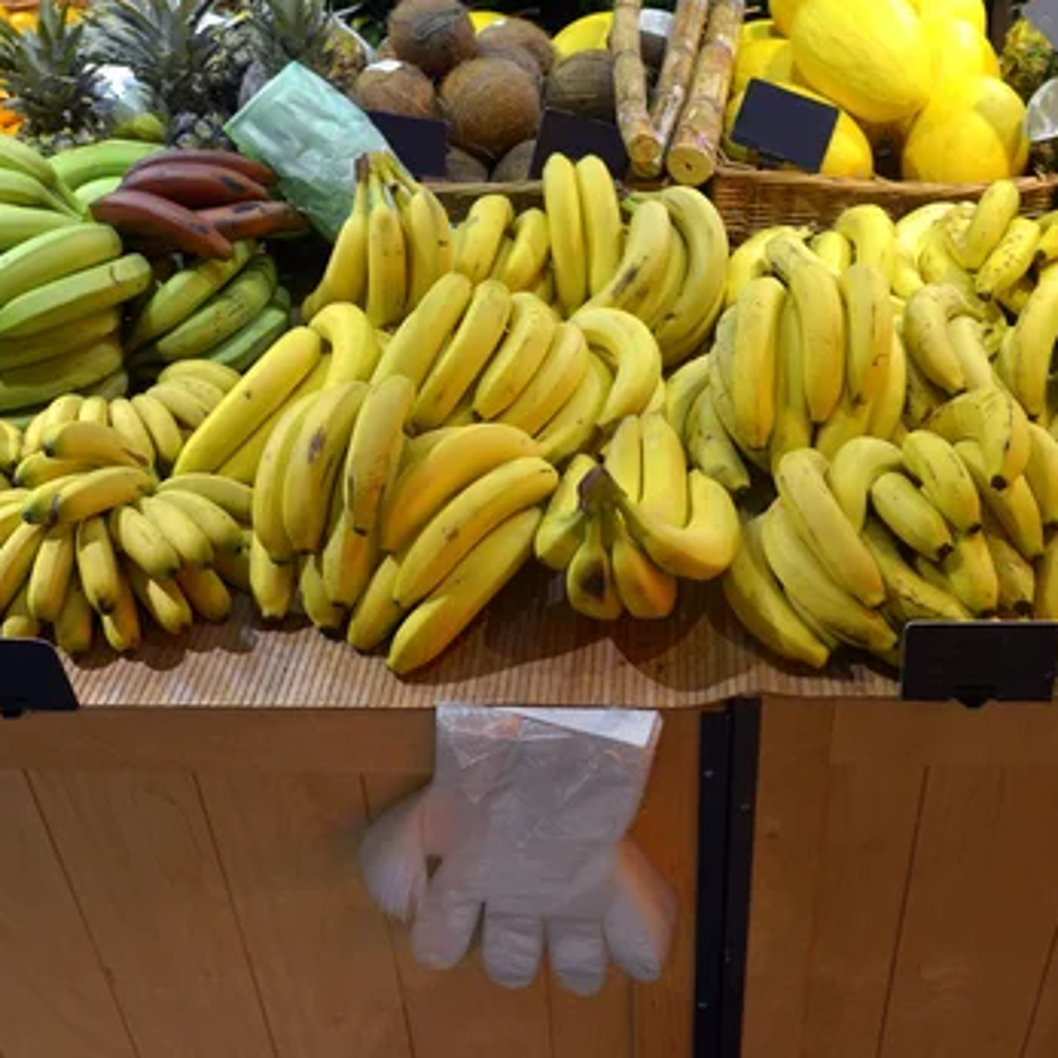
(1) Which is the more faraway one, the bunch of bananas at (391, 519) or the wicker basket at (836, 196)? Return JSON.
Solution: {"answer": "wicker basket"}
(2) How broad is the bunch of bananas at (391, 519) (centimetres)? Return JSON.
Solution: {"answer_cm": 21.0}
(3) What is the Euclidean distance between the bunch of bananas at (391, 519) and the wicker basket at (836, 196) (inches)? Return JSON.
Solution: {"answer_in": 28.2}
